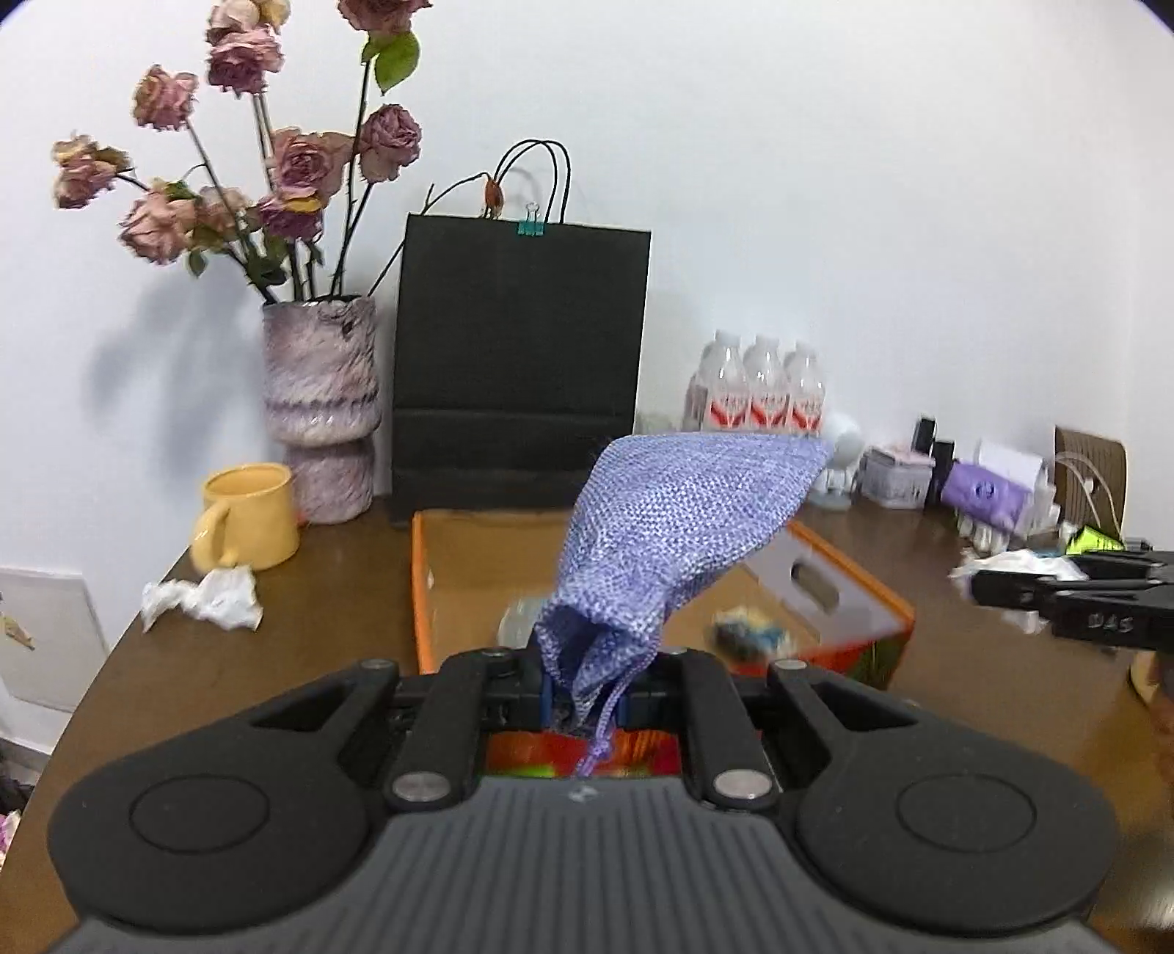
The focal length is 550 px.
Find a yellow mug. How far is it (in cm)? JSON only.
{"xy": [246, 518], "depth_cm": 42.8}
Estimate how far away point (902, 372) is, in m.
0.777
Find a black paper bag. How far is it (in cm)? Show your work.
Location: (519, 368)
Opposite edges: (394, 367), (637, 381)
Size in the image = √((637 - 394)² + (381 - 367)²) = 243 px
True size ≈ 25.0 cm
Distance from the camera = focal length × true size / size in the image = 550 × 25.0 / 243 = 56.6 cm
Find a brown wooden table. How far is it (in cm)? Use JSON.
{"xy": [322, 587], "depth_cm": 44.2}
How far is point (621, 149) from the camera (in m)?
0.578
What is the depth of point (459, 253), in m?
0.498
